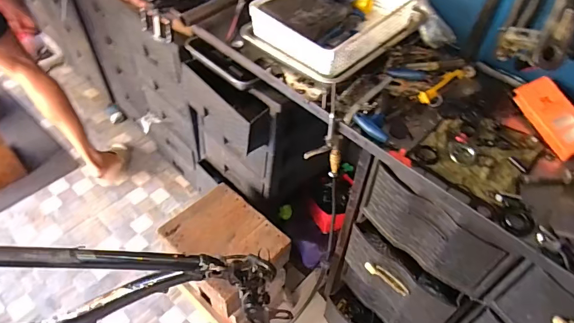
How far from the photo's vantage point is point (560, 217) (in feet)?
2.237

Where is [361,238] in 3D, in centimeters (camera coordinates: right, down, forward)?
(18.7, 19.3, 99.8)

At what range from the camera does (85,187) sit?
172.0 cm

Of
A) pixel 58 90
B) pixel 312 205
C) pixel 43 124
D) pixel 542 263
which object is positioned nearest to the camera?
pixel 542 263

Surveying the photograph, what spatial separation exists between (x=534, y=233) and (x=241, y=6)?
2.681 feet

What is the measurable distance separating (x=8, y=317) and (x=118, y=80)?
0.960 m

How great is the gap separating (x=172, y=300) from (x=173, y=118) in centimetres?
65.1

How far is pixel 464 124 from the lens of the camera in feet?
2.813

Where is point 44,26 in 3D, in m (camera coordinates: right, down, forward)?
(-1.212, -0.678, 2.078)

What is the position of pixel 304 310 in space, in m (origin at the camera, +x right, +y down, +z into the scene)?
(0.061, 0.508, 1.379)

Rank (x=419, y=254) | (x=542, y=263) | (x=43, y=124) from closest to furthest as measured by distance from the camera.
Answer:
1. (x=542, y=263)
2. (x=419, y=254)
3. (x=43, y=124)

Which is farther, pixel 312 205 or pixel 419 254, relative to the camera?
pixel 312 205

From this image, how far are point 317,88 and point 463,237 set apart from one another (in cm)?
44.5

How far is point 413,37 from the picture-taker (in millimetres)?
1035

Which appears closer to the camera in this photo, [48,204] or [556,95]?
[556,95]

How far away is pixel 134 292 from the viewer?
511 millimetres

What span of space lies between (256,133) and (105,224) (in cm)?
83.7

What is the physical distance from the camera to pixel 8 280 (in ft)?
4.749

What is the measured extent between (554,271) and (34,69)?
1.707m

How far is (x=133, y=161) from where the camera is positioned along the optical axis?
5.925 ft

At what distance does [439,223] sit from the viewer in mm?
816

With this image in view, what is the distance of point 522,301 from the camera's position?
77.9cm

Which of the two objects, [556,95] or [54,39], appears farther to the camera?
[54,39]
